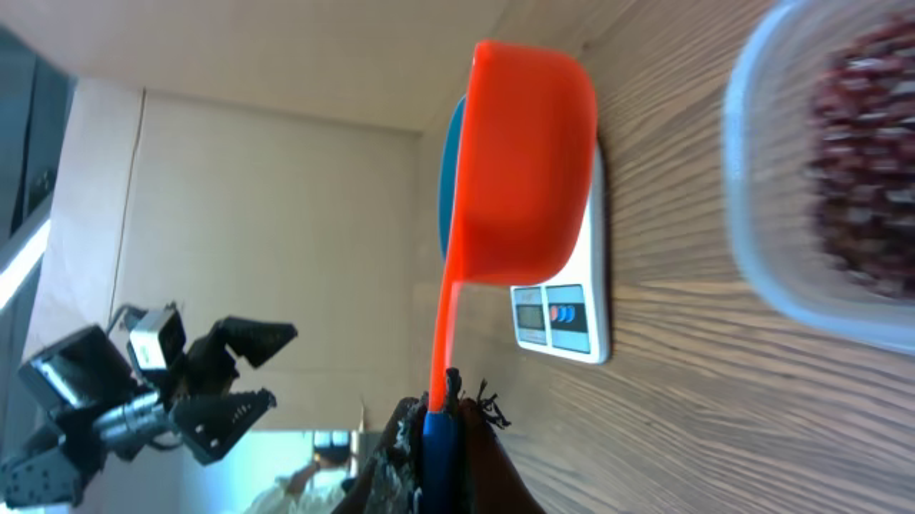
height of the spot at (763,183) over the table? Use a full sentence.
Measured up from the table, the spot at (763,183) is at 0.065 meters.
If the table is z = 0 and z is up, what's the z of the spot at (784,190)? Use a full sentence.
The spot at (784,190) is 0.056 meters above the table.
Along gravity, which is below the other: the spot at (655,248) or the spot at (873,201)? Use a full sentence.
The one that's lower is the spot at (655,248).
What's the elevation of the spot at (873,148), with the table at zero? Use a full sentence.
The spot at (873,148) is 0.047 meters above the table.
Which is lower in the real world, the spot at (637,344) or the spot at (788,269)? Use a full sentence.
The one that's lower is the spot at (637,344).
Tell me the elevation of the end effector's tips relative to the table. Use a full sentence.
The tool tip's height over the table is 0.189 meters.
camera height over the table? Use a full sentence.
The camera is 0.216 meters above the table.
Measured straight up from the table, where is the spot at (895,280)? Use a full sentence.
The spot at (895,280) is 0.048 meters above the table.
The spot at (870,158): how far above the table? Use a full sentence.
The spot at (870,158) is 0.047 meters above the table.
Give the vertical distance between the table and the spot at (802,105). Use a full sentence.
Relative to the table, the height of the spot at (802,105) is 0.049 meters.
